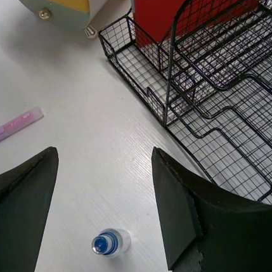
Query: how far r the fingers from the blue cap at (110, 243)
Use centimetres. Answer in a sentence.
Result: I'd put it at 14.7 centimetres.
